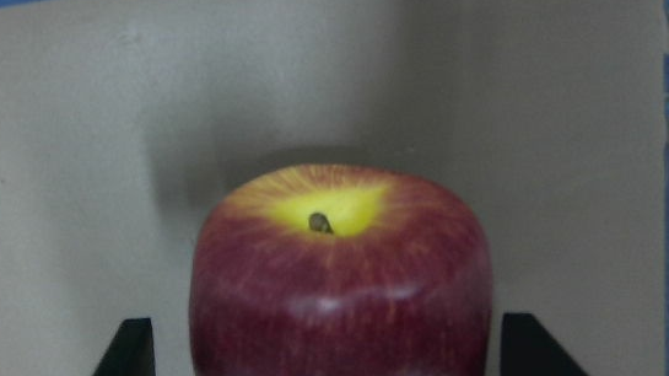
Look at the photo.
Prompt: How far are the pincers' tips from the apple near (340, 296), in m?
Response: around 0.053 m

